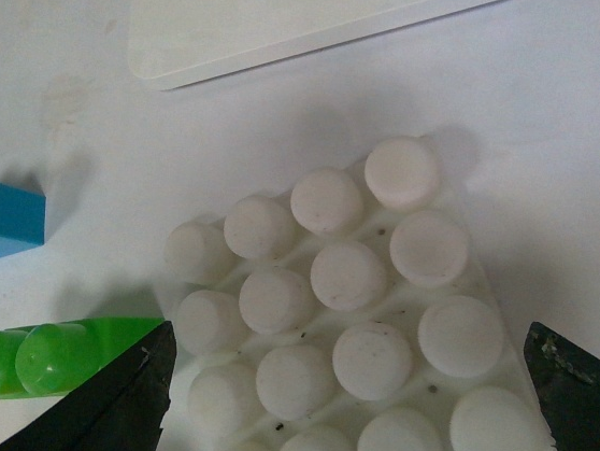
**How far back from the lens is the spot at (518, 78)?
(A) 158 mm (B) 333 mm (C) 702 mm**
(A)

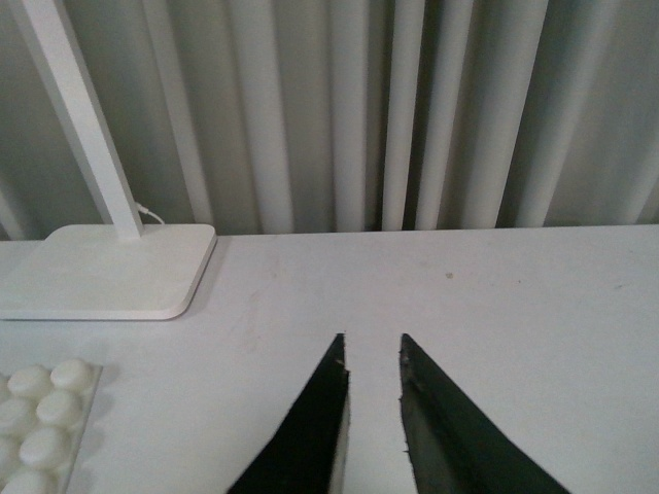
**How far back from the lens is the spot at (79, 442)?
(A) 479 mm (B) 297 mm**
(B)

